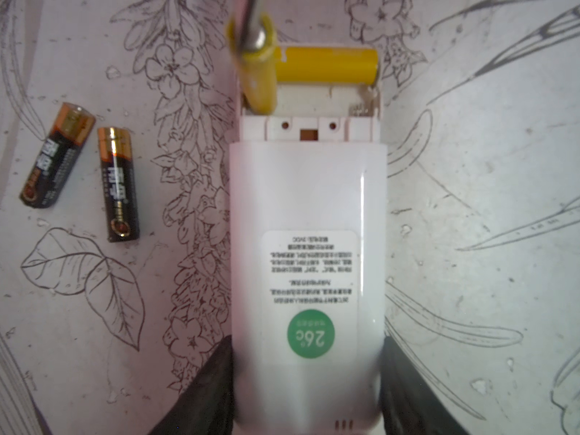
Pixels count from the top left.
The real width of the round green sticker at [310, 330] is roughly 1.5 cm.
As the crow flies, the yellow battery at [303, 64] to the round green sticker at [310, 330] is 8.0 cm.
